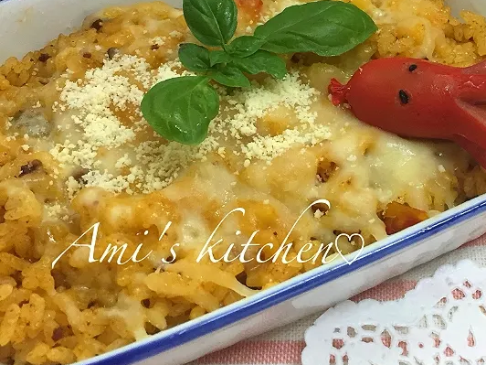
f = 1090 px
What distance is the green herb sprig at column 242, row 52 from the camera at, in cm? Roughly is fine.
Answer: 30 cm
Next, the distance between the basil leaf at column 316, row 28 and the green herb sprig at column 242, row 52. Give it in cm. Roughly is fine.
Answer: 2 cm
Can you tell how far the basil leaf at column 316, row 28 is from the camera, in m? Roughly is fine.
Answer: 0.30 m
